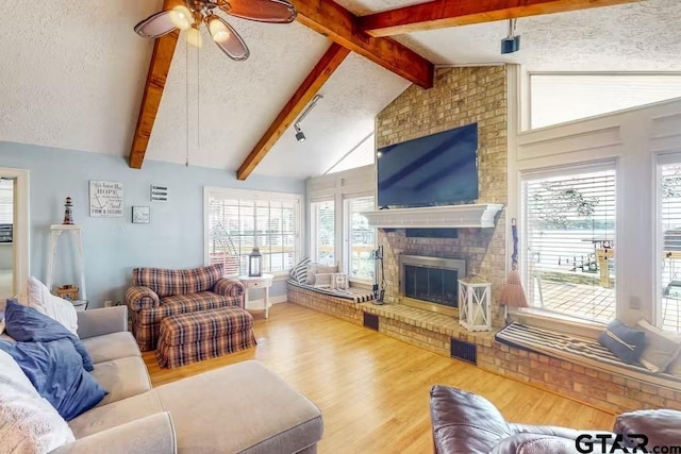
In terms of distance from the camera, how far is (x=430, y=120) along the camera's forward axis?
3824 mm

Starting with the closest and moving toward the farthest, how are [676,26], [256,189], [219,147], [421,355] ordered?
1. [676,26]
2. [421,355]
3. [219,147]
4. [256,189]

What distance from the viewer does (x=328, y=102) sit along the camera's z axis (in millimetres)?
3965

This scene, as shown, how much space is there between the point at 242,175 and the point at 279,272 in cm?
184

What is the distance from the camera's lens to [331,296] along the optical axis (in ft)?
15.4

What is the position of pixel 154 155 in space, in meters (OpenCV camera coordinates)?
(-2.54, -0.98, 4.24)

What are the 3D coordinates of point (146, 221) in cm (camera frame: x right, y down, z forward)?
(-268, -7, 427)

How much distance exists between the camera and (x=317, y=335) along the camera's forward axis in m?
3.89

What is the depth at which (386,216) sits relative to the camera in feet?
13.2

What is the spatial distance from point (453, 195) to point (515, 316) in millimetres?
1399

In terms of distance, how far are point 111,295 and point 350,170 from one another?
12.4ft

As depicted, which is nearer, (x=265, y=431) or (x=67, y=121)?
(x=265, y=431)

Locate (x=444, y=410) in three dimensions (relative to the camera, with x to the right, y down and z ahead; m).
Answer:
(0.36, 0.63, 1.06)

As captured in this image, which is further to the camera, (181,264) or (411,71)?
(181,264)

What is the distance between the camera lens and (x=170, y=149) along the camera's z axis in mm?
4203

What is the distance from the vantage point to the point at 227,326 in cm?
337

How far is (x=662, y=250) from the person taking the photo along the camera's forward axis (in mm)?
2408

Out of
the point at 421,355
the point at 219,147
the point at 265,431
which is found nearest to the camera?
the point at 265,431

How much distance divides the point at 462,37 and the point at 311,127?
2219mm

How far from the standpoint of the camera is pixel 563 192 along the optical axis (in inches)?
115

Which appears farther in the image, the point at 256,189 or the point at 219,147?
the point at 256,189

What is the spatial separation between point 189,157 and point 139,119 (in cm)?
103

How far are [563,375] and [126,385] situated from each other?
10.4 ft
